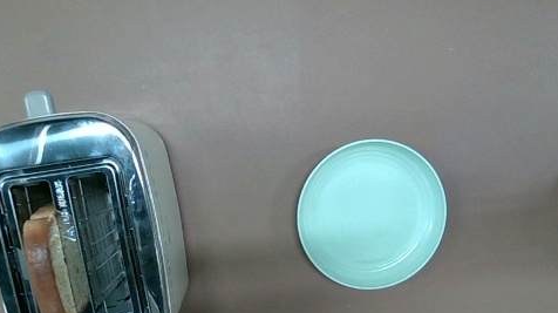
Checking: how far is the slice at <58, 273> from my camera right now in cm? 38.2 centimetres
Checking: how far is the toaster from my camera right now in cm? 40.6 centimetres
Checking: how far is the plate at <372, 203> from my camera right now in cm? 60.8 centimetres
Do you know how wide the plate at <372, 203> is in cm? 19.9 centimetres
